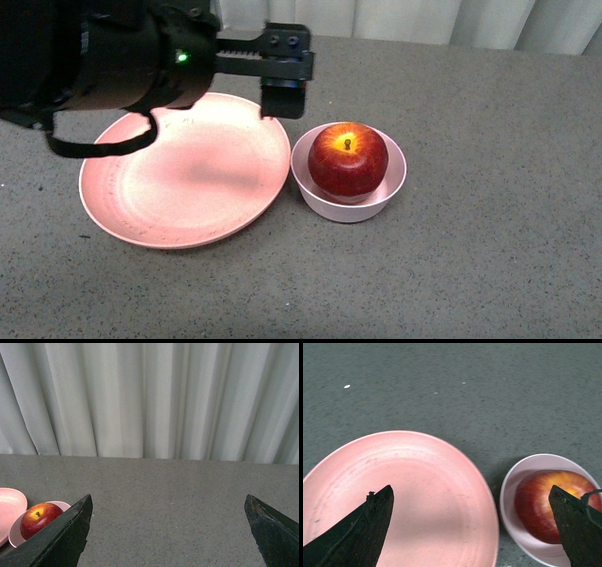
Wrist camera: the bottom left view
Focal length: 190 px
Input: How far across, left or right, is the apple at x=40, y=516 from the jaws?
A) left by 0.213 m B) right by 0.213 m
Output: A
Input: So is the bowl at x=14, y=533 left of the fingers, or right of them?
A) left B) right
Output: A
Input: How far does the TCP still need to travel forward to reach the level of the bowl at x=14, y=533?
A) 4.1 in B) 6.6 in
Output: B
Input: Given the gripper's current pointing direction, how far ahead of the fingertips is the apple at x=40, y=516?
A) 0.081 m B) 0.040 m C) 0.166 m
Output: C
